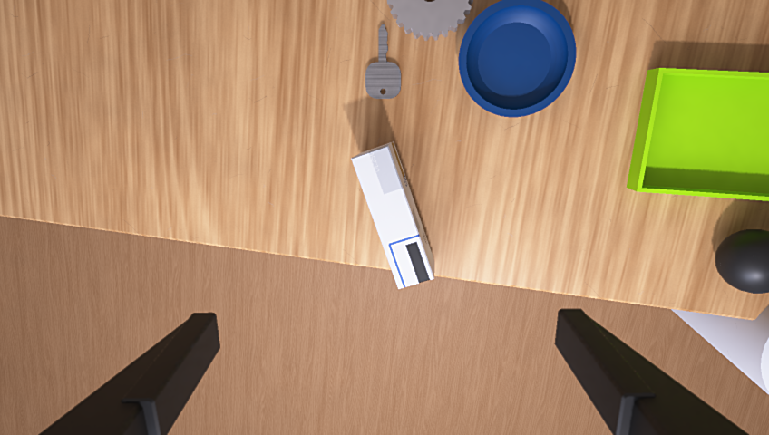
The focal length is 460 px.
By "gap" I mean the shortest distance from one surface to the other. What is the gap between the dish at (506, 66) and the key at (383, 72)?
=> 38 mm
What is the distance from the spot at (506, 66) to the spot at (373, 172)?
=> 109 mm
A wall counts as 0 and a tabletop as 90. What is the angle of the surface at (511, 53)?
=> 90 degrees
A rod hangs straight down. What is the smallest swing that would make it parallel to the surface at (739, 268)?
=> 38 degrees
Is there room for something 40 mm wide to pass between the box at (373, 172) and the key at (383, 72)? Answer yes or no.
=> No
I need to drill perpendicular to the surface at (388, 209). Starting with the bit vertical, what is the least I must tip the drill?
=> 0 degrees
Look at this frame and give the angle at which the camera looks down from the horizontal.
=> 75 degrees
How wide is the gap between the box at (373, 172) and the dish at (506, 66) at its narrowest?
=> 57 mm
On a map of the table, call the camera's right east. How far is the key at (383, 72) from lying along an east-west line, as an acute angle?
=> 90 degrees
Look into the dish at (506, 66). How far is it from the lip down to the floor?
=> 9 mm
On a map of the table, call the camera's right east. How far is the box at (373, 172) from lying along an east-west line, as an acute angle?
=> 71 degrees
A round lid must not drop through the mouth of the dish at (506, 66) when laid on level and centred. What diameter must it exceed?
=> 61 mm
